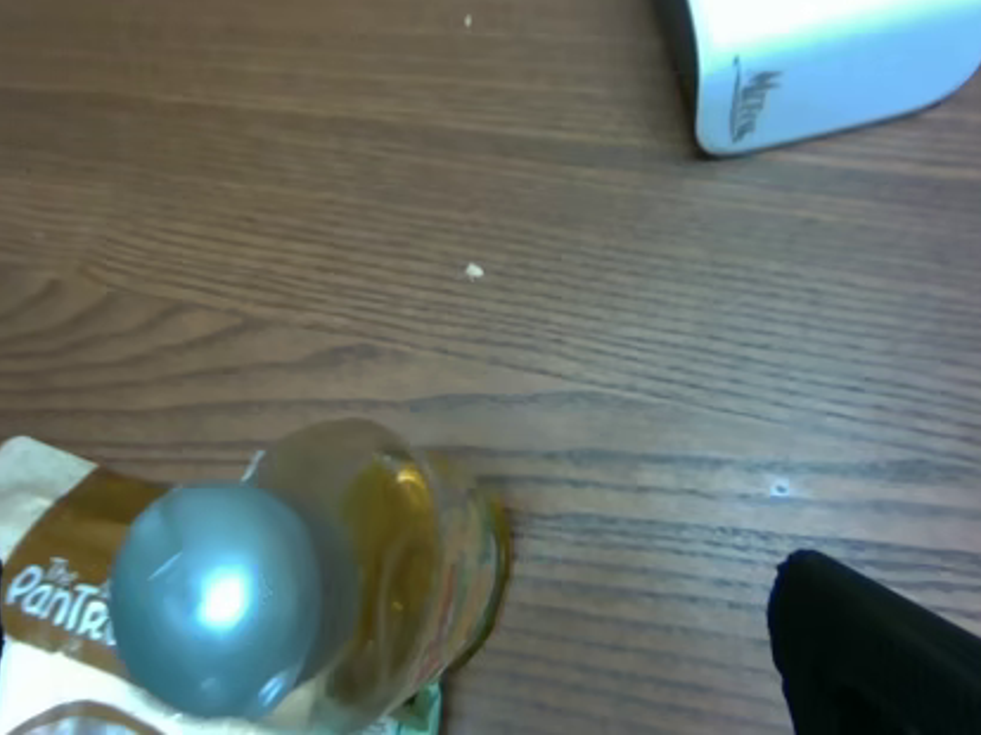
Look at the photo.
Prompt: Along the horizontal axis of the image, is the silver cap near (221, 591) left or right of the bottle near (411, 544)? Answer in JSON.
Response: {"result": "left"}

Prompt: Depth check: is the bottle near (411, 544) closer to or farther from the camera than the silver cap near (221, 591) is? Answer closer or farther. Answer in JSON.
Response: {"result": "farther"}

